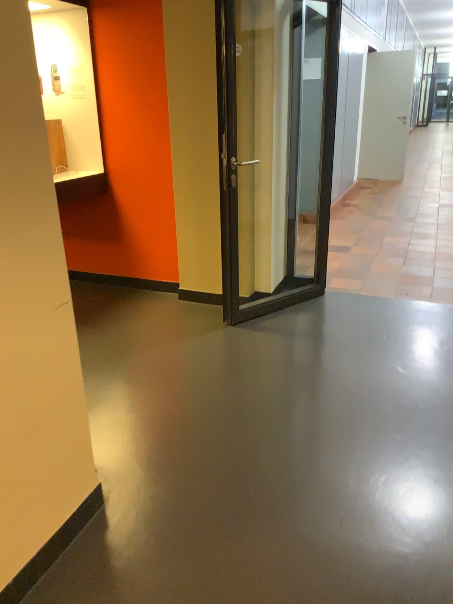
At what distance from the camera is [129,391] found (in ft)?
8.44

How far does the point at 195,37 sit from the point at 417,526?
286cm

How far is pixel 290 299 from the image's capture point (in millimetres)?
3646

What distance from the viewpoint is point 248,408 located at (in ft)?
7.93

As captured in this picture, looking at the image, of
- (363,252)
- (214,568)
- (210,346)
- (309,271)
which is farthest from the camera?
(363,252)

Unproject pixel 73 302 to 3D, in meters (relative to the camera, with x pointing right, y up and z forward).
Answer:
(-1.14, -0.05, 3.73)

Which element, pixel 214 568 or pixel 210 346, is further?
pixel 210 346

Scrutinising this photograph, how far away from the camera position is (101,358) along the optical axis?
291 cm

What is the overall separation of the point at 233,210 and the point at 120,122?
3.94 ft

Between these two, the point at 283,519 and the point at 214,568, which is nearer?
the point at 214,568

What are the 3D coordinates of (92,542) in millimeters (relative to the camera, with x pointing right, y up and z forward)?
(-450, -834, 1687)

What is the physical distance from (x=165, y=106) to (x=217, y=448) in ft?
7.81

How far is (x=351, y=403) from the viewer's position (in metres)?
2.44

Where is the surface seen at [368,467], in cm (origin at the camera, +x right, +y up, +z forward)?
(57, -69, 201)

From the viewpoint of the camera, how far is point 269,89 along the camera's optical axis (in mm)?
3150

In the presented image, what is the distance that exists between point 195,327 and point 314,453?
140 cm

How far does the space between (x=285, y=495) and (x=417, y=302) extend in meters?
2.20

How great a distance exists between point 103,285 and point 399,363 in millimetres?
2372

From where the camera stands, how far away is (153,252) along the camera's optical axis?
153 inches

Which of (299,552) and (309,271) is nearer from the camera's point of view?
(299,552)

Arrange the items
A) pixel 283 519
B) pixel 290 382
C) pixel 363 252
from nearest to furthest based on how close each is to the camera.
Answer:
1. pixel 283 519
2. pixel 290 382
3. pixel 363 252

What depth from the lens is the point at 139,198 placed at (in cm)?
375

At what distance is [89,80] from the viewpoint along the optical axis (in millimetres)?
3584
